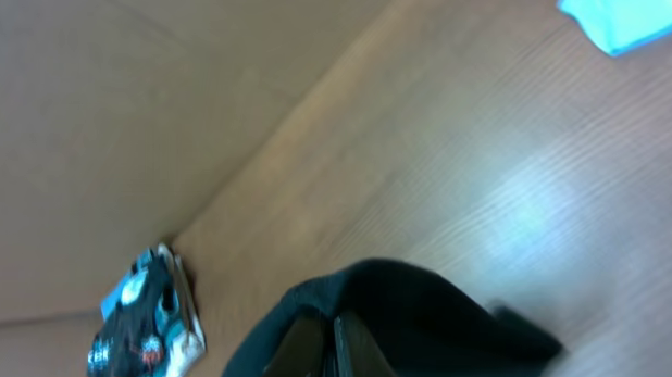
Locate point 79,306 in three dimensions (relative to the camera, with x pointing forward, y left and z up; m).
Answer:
(0.913, 0.679, -0.314)

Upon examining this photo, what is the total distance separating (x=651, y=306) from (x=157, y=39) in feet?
2.168

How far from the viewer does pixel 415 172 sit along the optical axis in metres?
0.525

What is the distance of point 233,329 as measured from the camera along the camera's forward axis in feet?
2.252

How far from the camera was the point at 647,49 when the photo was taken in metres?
0.393

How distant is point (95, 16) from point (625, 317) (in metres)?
0.689

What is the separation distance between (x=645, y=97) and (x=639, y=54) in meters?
0.050

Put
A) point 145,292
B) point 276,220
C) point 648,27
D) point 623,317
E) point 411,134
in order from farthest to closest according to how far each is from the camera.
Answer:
1. point 145,292
2. point 276,220
3. point 411,134
4. point 648,27
5. point 623,317

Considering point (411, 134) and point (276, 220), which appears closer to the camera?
point (411, 134)

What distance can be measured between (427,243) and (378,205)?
3.83 inches

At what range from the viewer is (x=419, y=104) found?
1.781 ft

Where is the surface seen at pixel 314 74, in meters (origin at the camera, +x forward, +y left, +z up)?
(0.665, 0.040, 0.216)

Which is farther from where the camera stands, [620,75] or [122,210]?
[122,210]

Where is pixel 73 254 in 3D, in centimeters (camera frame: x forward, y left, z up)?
(73.8, 56.3, -14.2)

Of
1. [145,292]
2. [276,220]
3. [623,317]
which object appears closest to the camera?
[623,317]

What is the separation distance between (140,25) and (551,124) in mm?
540

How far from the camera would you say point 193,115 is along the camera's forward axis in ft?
1.991

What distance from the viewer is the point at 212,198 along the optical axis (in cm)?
80.1

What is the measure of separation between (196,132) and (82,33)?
235mm

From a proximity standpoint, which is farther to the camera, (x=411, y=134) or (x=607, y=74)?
(x=411, y=134)

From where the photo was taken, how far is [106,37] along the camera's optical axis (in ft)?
1.467

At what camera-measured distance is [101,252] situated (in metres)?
0.776

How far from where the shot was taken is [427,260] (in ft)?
1.614
